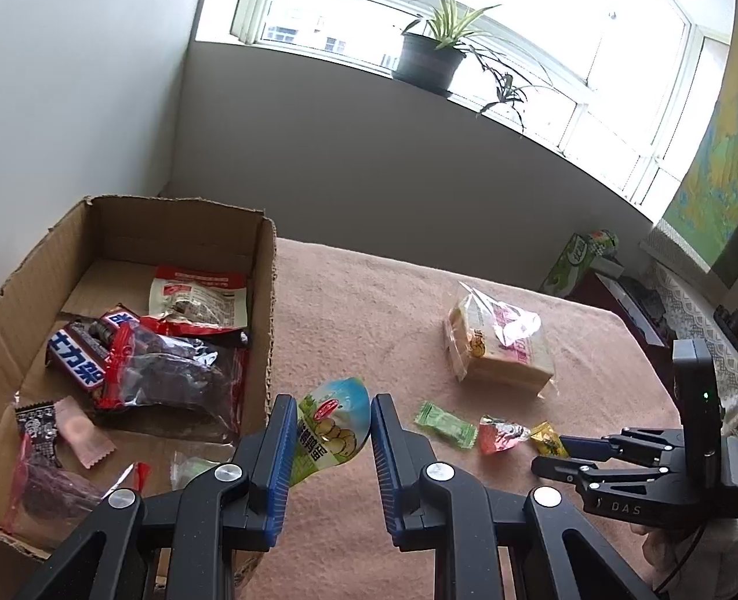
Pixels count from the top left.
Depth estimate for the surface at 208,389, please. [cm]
17.6 centimeters
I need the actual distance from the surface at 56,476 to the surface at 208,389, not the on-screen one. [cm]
9.8 centimeters
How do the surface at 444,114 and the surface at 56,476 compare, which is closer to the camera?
the surface at 56,476
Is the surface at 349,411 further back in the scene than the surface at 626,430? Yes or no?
no
